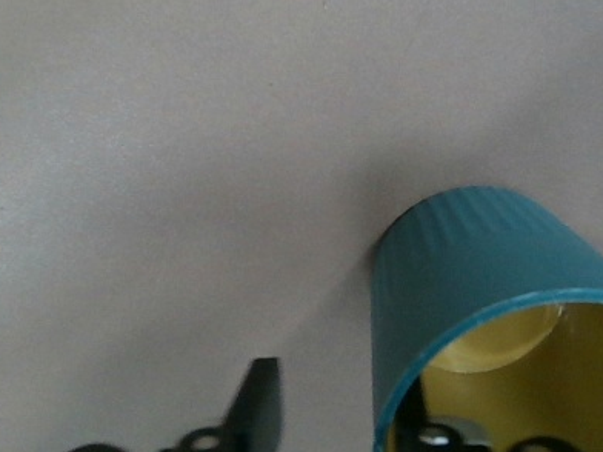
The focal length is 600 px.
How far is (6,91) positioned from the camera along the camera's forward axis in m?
0.194

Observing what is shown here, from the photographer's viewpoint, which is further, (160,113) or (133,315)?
(133,315)

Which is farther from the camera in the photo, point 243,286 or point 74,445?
point 74,445

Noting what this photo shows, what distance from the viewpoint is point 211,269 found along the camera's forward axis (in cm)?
21.1

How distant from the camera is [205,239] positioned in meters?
0.207

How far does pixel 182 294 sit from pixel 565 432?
133 millimetres

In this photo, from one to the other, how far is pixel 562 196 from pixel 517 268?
7.4 cm

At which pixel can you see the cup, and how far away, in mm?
(540, 323), 205 mm

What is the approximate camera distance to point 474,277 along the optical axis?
0.442 ft

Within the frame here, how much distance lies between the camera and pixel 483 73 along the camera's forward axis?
0.182 m

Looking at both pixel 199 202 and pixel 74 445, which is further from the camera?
pixel 74 445

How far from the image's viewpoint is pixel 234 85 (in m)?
0.190

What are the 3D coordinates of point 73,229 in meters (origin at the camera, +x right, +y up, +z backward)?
(-0.075, -0.001, -0.208)

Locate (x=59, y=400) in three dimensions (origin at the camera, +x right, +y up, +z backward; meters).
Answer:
(-0.086, -0.062, -0.231)

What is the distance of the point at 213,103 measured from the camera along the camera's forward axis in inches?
7.57

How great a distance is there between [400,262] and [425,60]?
6.5cm

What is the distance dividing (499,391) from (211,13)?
15.8cm

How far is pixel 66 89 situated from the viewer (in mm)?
194
